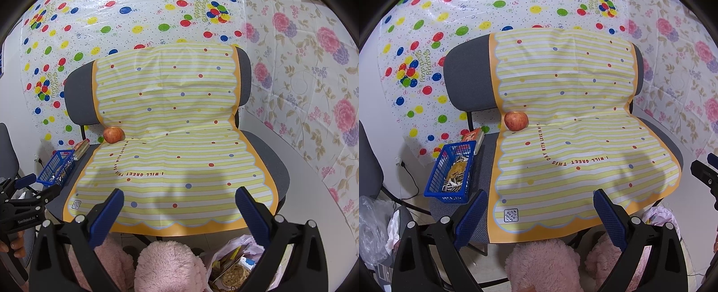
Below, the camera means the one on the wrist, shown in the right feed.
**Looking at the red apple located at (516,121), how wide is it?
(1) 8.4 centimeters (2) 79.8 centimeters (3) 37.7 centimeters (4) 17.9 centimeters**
1

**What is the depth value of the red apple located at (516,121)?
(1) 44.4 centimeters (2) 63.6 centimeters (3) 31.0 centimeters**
1

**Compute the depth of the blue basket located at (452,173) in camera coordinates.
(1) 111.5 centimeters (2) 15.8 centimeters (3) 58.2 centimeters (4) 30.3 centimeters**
4

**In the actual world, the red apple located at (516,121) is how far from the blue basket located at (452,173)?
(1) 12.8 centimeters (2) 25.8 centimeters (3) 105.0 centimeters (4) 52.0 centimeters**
2

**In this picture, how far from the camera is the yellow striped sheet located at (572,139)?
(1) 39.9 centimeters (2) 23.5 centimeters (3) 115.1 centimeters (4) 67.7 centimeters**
1

